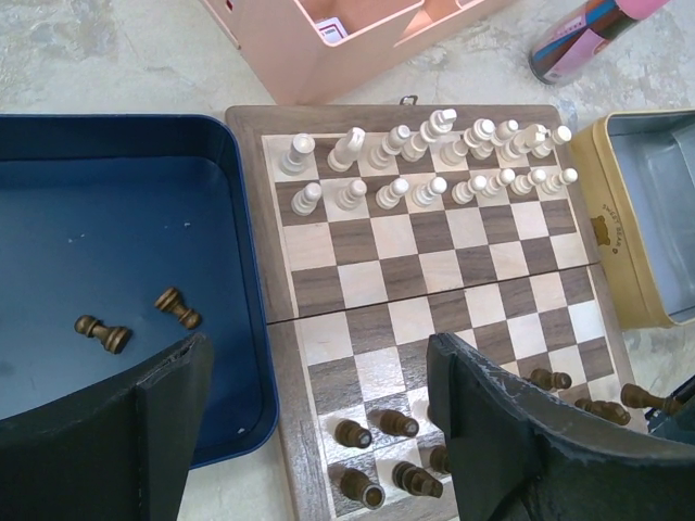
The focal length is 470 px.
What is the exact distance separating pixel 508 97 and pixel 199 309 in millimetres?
329

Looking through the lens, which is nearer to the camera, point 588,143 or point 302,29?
point 302,29

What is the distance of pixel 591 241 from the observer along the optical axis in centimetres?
38.6

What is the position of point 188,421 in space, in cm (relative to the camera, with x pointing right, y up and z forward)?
(-4.2, -4.3, 12.3)

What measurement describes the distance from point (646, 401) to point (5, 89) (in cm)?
47.2

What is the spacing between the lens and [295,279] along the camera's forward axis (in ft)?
0.952

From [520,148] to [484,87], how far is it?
92mm

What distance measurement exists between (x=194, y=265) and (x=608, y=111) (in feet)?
1.416

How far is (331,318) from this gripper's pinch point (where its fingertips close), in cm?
14.5

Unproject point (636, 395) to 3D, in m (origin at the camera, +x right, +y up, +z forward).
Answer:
(0.213, -0.099, 0.338)

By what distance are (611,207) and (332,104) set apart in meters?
0.242

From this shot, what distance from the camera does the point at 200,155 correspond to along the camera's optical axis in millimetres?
305

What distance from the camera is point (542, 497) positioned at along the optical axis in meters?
0.068

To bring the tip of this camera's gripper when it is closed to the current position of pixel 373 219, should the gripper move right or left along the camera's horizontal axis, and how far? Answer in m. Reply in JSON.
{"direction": "right", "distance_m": 0.024}

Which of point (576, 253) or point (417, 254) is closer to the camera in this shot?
point (417, 254)

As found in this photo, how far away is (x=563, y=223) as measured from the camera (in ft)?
1.246

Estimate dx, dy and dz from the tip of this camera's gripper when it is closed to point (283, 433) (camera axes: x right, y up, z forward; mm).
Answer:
(-30, -74, 120)

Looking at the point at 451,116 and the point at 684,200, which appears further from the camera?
the point at 684,200

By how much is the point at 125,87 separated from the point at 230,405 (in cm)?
21.6

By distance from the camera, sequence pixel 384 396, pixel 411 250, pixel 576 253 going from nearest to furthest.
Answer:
1. pixel 384 396
2. pixel 411 250
3. pixel 576 253

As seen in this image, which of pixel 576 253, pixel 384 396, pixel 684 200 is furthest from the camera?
pixel 684 200

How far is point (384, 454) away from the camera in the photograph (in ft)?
0.940

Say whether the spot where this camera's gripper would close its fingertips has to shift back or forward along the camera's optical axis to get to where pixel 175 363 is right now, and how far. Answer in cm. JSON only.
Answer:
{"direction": "back", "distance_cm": 3.4}

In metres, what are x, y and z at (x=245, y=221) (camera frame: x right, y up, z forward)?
(-0.057, 0.022, 0.262)

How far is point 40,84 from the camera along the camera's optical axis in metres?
0.288

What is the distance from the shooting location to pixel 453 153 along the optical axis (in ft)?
1.117

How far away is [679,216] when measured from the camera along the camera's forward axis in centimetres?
48.4
